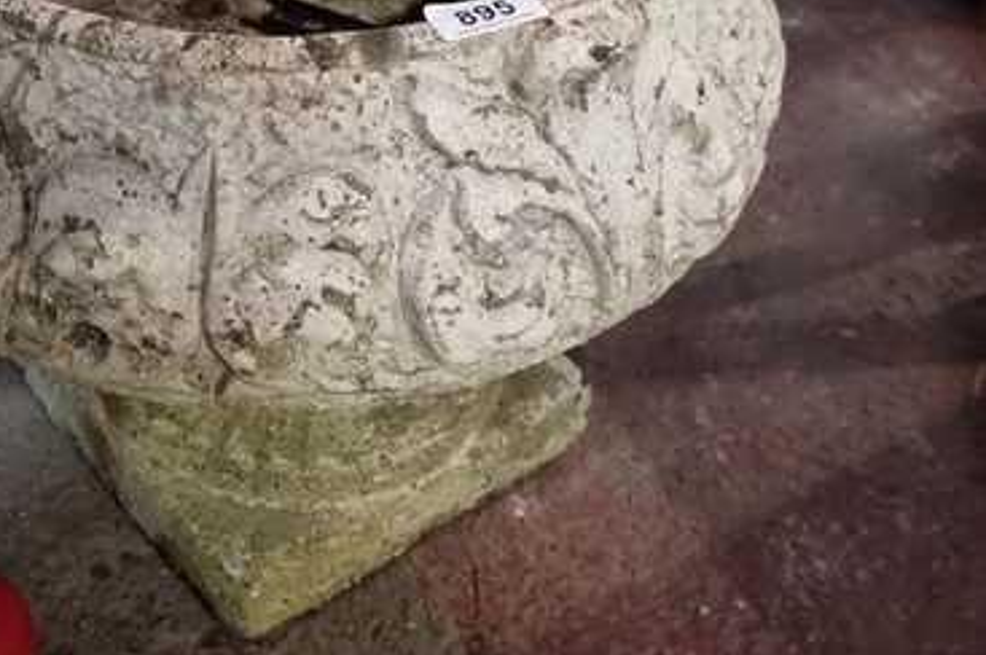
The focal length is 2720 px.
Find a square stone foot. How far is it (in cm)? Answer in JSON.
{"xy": [310, 476], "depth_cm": 128.2}
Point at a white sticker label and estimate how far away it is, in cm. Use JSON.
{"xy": [484, 14], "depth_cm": 107.9}
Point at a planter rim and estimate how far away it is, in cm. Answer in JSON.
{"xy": [235, 49], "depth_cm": 106.0}
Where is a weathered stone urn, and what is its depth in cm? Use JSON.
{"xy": [283, 173], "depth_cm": 106.6}
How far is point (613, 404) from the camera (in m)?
1.419
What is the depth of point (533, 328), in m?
1.104
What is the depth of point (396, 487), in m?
1.295
